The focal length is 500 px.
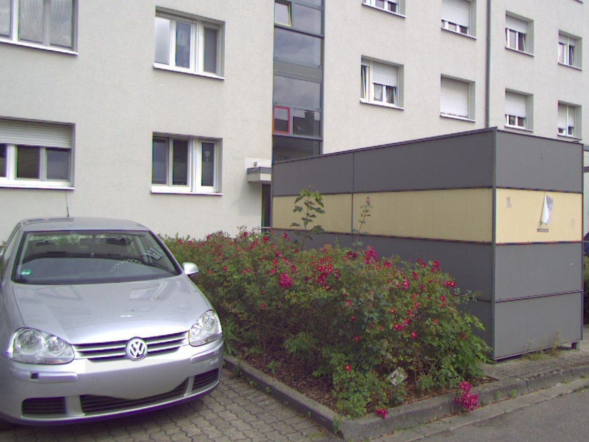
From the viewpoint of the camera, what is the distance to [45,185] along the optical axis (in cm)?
1029

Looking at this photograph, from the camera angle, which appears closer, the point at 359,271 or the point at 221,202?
the point at 359,271

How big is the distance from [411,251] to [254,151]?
7.70 meters

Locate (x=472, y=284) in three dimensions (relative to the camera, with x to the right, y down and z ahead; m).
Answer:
(1.82, 0.62, 5.11)

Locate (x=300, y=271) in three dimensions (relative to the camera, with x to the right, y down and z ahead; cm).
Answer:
(6, 51, 528)

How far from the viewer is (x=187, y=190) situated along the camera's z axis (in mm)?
11917

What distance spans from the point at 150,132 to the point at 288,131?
5407 millimetres

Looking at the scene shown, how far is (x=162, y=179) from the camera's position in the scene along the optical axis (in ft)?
38.9

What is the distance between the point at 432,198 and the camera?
5.56 m

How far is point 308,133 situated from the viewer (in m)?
15.0

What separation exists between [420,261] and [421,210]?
3.43ft

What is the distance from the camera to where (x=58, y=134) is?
34.9ft

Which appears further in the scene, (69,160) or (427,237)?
(69,160)

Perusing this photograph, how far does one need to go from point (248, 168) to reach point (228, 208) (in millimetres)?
1068

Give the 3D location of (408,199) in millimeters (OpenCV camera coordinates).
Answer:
(1354, -249, 5897)

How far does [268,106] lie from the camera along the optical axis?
13.0 m

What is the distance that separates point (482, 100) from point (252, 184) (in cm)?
967

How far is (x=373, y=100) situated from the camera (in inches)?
595

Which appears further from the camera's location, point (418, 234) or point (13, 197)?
point (13, 197)

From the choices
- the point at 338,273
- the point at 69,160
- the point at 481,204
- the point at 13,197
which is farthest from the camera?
the point at 69,160

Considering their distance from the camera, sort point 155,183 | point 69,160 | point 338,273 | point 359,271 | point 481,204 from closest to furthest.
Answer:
point 359,271 → point 338,273 → point 481,204 → point 69,160 → point 155,183

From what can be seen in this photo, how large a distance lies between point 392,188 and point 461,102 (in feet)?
42.0

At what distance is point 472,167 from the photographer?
5104 millimetres
